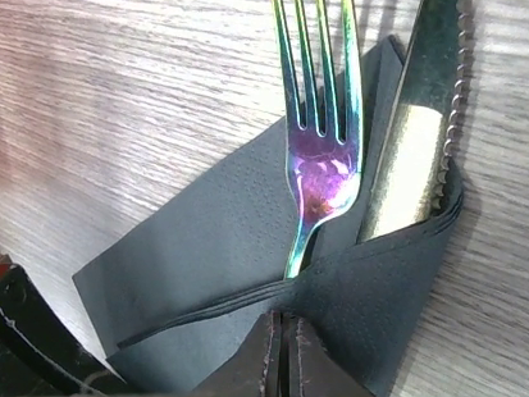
how far from the knife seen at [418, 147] are the gripper tips right now
(Unit: inches) No need to be exact. Tell me briefly. Answer: Distance from the fingertips to the knife: 3 inches.
Teleop check — nudging the hand 0.3 inches forward, would it still be short of the fork? (yes/no) Answer: yes
